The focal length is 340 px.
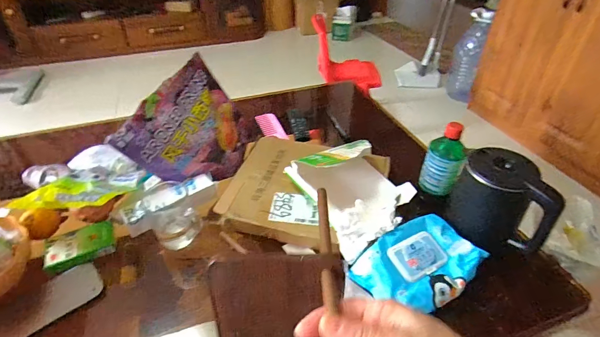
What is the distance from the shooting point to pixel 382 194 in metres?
0.66

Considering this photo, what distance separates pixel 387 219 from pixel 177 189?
1.316 feet

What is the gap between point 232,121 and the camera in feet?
2.57

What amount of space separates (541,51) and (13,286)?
1.93 meters

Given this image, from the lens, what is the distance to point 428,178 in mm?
680

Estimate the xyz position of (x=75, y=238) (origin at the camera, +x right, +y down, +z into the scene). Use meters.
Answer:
(-0.413, 0.129, 0.625)

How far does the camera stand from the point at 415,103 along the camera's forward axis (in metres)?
2.19

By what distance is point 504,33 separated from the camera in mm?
1669

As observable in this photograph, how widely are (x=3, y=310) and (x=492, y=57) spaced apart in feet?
6.88

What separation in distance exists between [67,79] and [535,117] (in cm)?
277.2

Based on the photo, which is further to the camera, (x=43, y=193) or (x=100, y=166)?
(x=100, y=166)

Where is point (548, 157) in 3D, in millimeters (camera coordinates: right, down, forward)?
(1191, -54, 1628)

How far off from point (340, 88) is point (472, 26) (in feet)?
4.09

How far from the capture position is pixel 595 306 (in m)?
1.14

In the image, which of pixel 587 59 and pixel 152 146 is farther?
pixel 587 59

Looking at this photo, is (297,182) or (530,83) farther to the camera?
(530,83)

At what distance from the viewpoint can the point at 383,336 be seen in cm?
22.2

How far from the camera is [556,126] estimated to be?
1518 millimetres

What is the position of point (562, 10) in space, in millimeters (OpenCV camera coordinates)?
(1052, -636, 1362)

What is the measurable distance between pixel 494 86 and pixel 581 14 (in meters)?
0.53

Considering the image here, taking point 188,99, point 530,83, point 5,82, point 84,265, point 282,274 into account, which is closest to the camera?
point 282,274

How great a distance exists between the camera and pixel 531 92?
62.49 inches

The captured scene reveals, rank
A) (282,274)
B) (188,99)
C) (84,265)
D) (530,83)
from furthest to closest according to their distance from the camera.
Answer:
1. (530,83)
2. (188,99)
3. (84,265)
4. (282,274)
